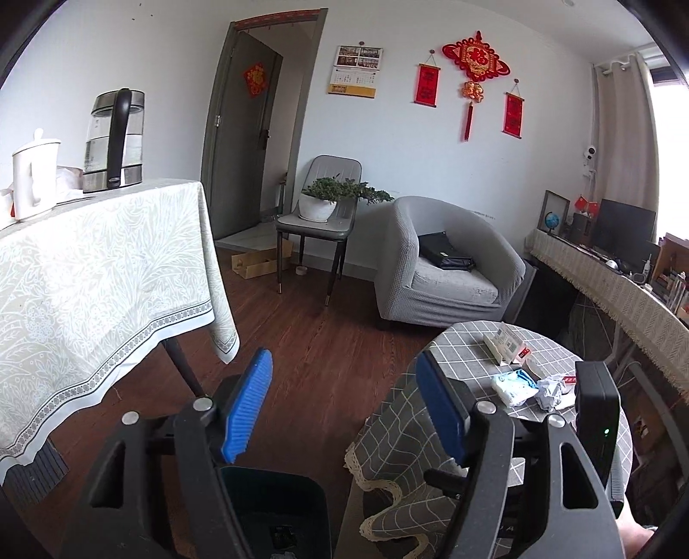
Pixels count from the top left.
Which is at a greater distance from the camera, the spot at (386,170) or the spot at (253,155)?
the spot at (253,155)
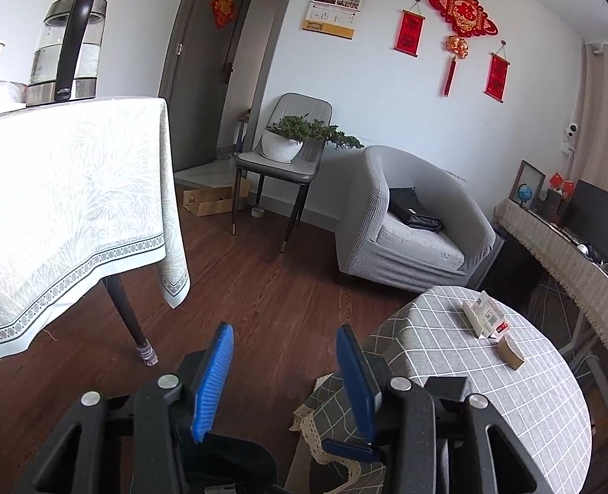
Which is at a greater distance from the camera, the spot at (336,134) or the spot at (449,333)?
the spot at (336,134)
